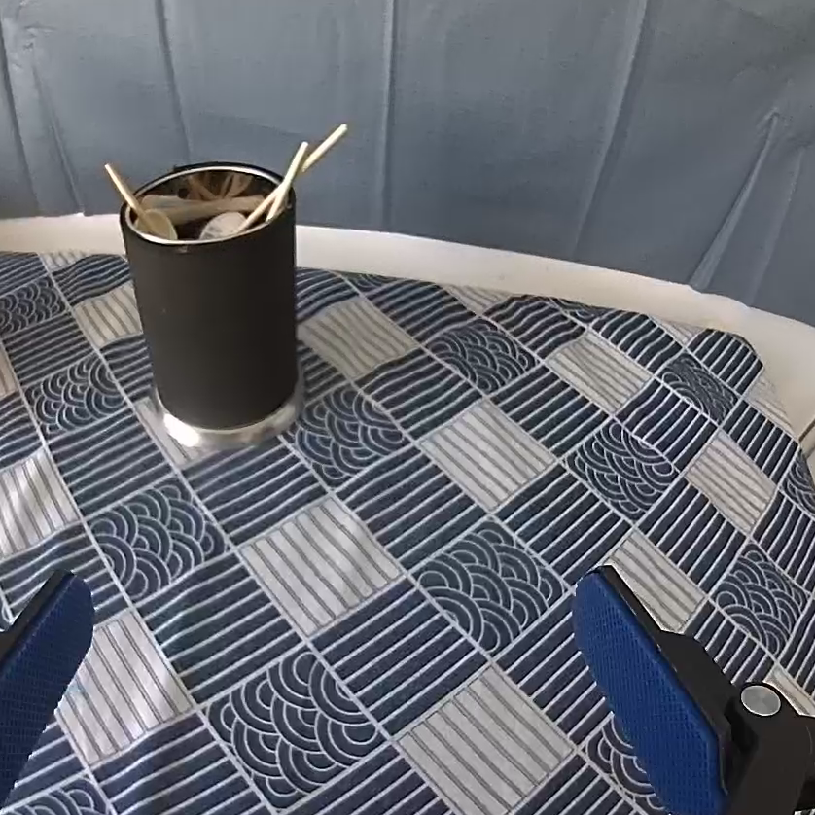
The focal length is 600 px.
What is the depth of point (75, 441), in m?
0.414
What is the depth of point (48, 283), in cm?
54.5
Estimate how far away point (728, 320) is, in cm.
54.8
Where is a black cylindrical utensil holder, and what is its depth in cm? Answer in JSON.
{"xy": [216, 302], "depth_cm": 33.2}
